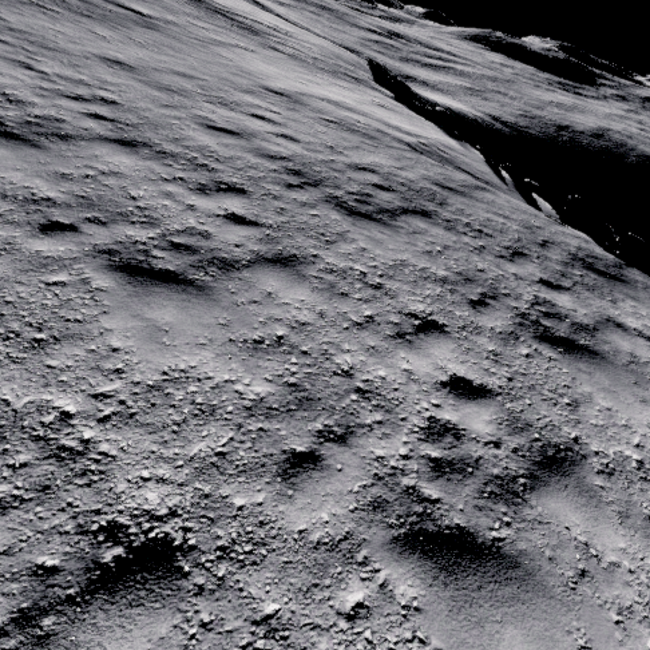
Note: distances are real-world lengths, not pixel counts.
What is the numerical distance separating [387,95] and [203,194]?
60.9 feet

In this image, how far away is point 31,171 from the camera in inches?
239

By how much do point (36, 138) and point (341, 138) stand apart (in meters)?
7.25

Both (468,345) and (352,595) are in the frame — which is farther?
(468,345)

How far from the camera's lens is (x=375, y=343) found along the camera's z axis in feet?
17.1

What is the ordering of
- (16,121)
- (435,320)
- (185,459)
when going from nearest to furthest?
1. (185,459)
2. (435,320)
3. (16,121)

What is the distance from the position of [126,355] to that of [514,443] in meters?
4.01

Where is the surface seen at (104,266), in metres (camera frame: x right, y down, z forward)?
(-2.48, -0.69, 4.99)

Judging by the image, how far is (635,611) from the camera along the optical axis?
11.6 ft

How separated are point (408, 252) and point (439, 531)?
15.6 feet

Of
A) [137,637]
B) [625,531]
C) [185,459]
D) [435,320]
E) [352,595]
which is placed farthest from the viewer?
[435,320]

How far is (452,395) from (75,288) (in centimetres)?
424

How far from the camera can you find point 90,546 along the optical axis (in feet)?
9.79

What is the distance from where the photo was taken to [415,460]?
161 inches

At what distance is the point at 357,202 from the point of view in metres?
8.36

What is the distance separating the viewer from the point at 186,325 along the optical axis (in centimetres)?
463

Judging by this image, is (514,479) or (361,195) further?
(361,195)

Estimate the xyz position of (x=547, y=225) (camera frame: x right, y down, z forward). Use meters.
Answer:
(5.86, -2.64, 10.67)

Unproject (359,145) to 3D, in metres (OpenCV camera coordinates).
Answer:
(0.98, -5.07, 11.49)

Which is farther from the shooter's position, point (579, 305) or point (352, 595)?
point (579, 305)

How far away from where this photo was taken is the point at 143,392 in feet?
12.8

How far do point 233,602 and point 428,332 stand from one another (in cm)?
376

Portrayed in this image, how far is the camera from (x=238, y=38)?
62.6 ft
